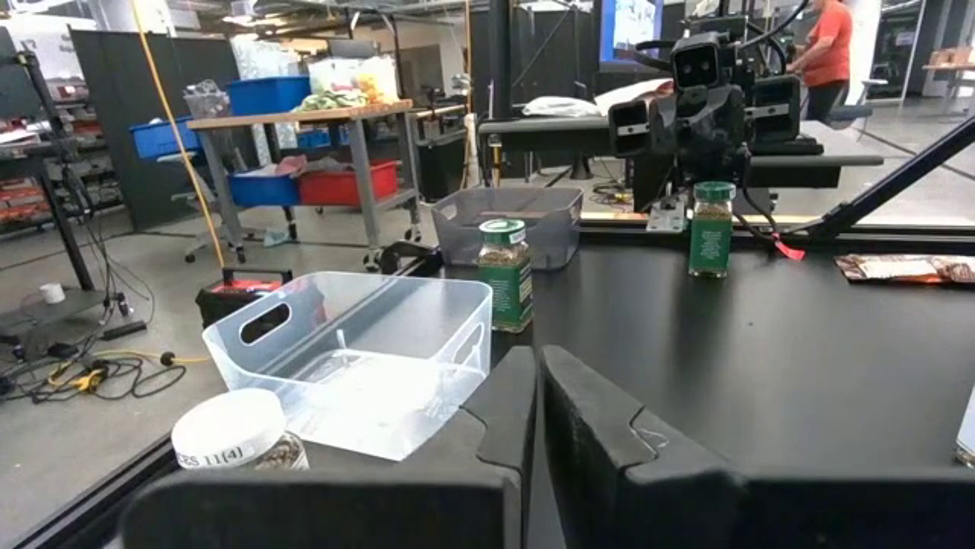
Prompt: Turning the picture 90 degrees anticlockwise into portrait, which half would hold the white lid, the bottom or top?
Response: bottom

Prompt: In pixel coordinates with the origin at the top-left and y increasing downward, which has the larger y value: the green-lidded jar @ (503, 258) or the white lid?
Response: the white lid

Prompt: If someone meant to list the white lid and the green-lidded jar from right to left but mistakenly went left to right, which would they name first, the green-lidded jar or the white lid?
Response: the white lid

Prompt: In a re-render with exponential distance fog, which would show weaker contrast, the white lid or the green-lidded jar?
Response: the green-lidded jar

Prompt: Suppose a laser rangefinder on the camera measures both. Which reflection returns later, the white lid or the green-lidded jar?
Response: the green-lidded jar

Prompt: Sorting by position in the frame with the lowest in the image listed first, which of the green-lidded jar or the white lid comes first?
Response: the white lid

